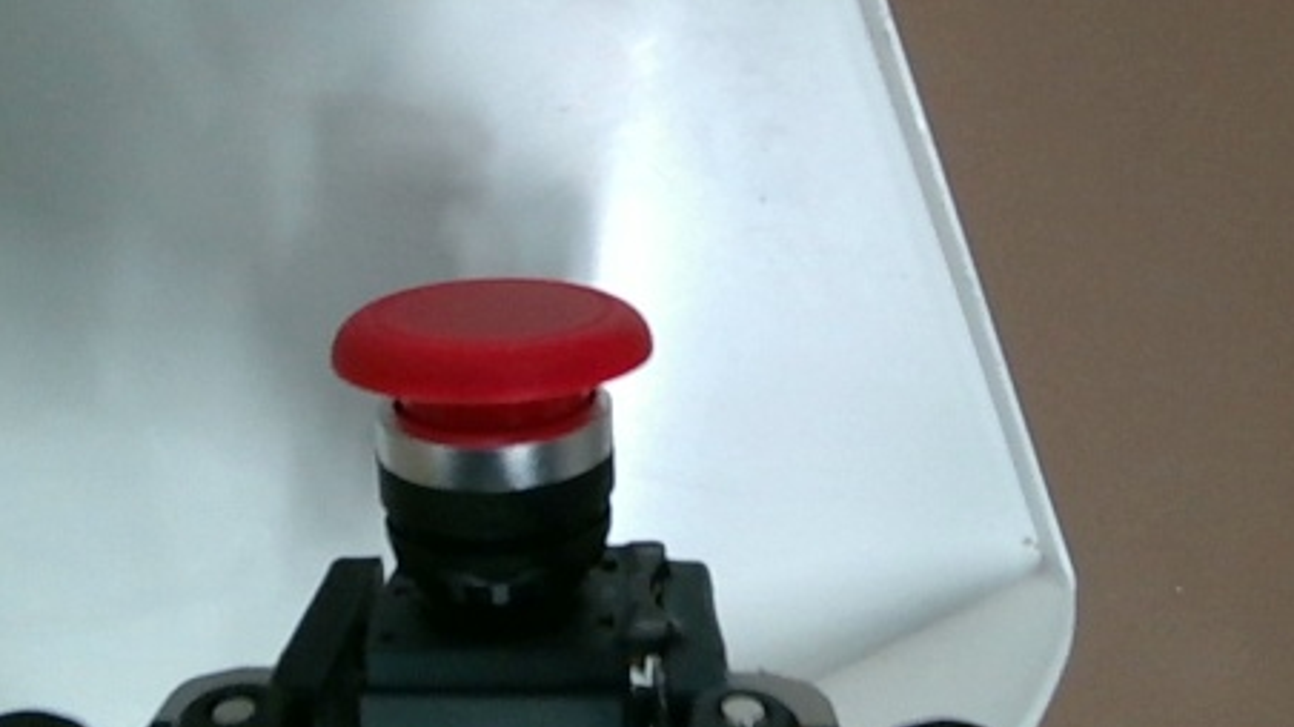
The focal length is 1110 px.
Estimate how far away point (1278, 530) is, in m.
0.426
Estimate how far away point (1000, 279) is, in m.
0.385
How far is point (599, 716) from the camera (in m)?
0.129
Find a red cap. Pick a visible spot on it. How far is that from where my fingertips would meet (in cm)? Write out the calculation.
Where the fingertips would meet: at (523, 628), depth ≈ 16.4 cm
Red cap: at (485, 362), depth ≈ 13.0 cm
Ahead = object depth − fingertip depth = 13.0 − 16.4 = -3.4 cm
Right of the fingertips ≈ -0.2 cm
Down from the fingertips ≈ -4.4 cm
Straight-line distance = √(ahead² + right² + down²) = √((-3.4)² + (-0.2)² + (-4.4)²) = 5.6 cm
